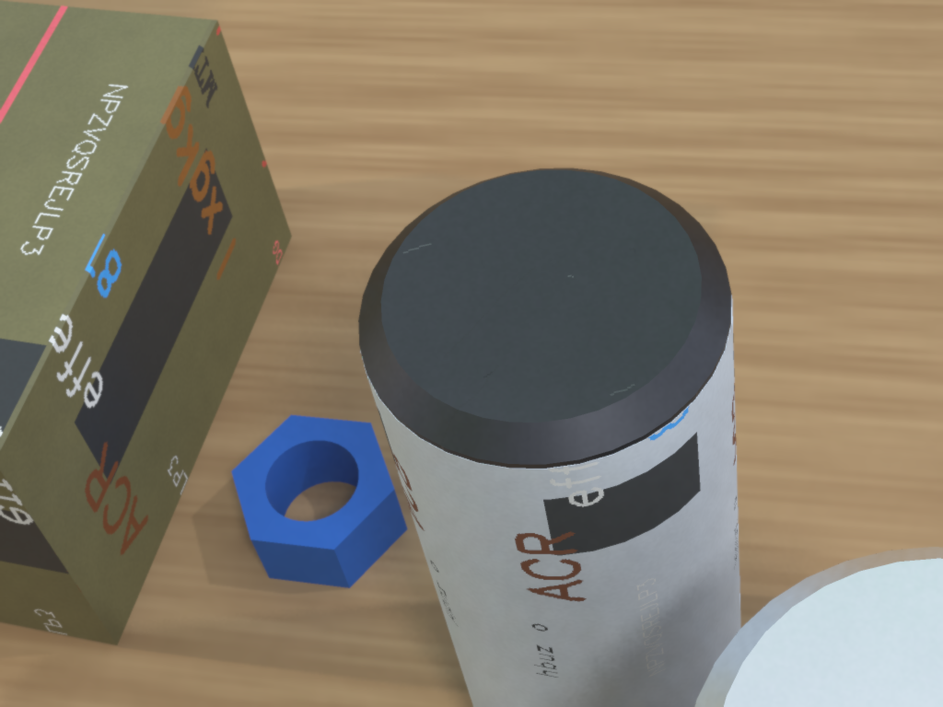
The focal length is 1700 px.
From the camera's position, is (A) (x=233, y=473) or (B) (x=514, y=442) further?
(A) (x=233, y=473)

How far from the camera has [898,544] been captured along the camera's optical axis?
13.99 inches

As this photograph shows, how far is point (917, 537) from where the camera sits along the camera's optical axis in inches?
14.01

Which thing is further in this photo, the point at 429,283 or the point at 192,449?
the point at 192,449

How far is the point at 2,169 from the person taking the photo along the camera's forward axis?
0.352 metres

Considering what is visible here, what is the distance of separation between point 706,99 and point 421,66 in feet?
0.258

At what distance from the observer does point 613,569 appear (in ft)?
0.816

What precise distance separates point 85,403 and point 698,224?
146 millimetres

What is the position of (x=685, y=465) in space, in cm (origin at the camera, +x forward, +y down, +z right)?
(23.8, 1.6, 3.0)

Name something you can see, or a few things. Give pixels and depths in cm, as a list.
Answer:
- can (564, 434): 22.4 cm

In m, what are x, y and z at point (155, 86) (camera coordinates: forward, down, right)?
(0.360, -0.057, -0.067)

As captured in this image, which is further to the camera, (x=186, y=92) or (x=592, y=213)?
(x=186, y=92)

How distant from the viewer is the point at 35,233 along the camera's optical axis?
0.340 metres

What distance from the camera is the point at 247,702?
0.355 meters

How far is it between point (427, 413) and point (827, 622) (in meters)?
0.059

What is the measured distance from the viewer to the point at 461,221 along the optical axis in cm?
24.7

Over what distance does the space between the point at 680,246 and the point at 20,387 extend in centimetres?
13.9

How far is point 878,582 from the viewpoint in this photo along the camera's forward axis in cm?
21.6
